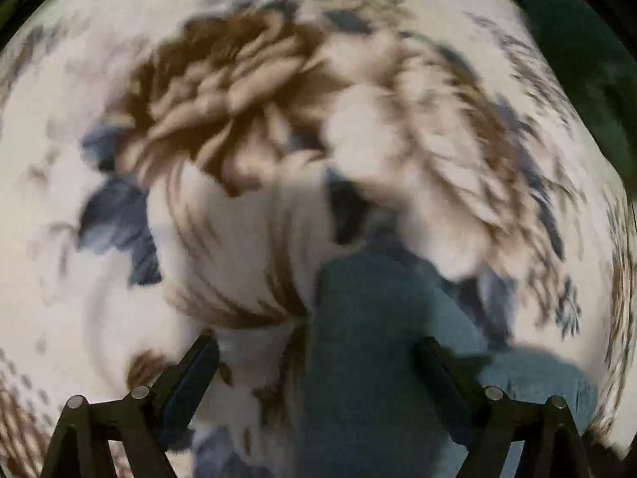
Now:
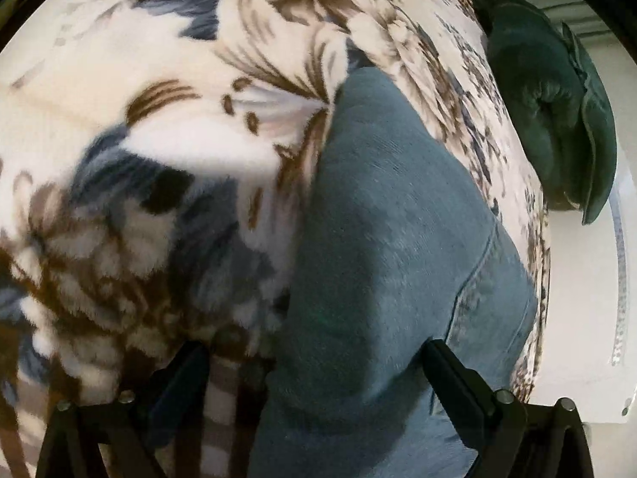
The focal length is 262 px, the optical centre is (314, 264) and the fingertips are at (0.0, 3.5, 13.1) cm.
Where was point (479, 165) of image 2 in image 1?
[548, 241]
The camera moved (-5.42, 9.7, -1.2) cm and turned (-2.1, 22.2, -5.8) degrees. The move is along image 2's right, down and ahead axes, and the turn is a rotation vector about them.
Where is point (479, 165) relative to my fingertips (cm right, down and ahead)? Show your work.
Match in image 1: (548, 241)
Lens distortion: too large to triangulate
Estimated depth: about 23.8 cm
Right of the camera: about 18.8 cm
Down from the camera: about -11.2 cm
From the fingertips = (right, down, depth) - fingertips = (18.8, -11.2, 23.8) - (0.0, 3.5, 13.1) = (18.8, -14.7, 10.7) cm
If I closed now, would that point be between the fingertips? no
